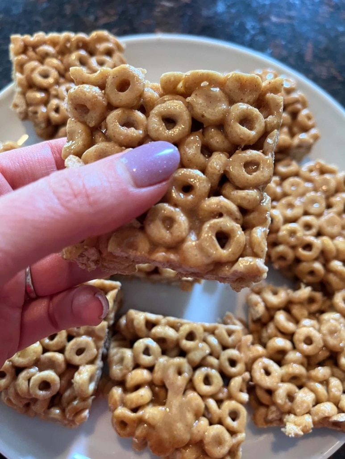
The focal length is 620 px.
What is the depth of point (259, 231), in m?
0.177
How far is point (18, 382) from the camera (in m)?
0.223
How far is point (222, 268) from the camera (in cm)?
17.5
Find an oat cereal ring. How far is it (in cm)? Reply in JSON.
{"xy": [222, 239], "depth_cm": 17.9}
